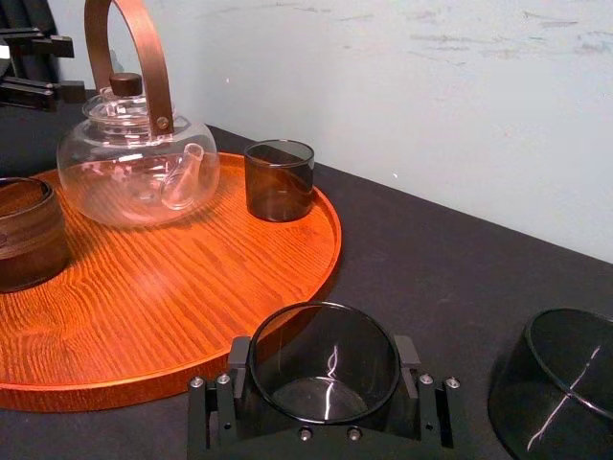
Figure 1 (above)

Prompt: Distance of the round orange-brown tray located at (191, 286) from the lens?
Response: 28.0 cm

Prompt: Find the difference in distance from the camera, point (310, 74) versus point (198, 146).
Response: 14.4 cm

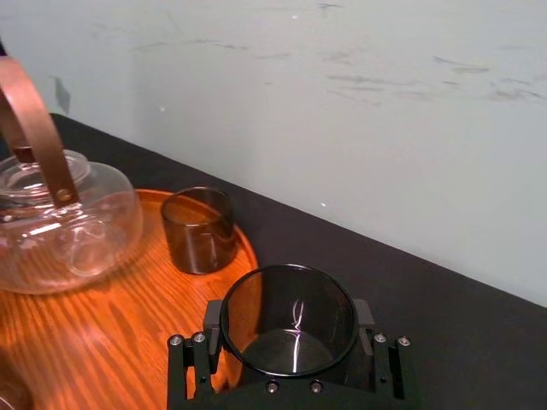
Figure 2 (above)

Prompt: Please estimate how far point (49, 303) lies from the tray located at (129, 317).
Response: 7.6 cm

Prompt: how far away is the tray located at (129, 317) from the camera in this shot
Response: 27.9 cm

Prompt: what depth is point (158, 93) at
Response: 51.7 cm

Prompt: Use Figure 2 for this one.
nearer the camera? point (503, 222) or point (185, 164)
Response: Point (503, 222)

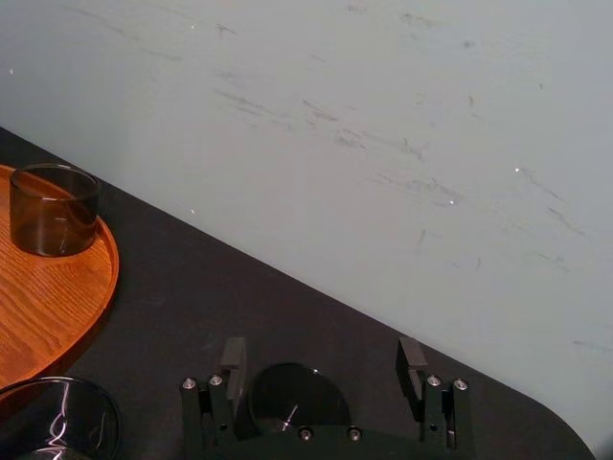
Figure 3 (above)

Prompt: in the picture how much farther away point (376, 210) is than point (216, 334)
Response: 7.7 cm

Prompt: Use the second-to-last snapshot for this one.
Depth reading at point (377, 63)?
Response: 30.4 cm

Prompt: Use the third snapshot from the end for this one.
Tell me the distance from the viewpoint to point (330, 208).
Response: 36.0 cm

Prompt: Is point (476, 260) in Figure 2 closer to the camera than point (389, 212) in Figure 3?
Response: Yes

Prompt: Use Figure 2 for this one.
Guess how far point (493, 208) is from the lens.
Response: 29.6 cm

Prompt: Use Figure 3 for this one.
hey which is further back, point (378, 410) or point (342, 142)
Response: Point (342, 142)

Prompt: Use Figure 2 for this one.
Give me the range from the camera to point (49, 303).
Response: 28.9 cm

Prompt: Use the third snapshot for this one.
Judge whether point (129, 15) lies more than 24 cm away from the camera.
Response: Yes

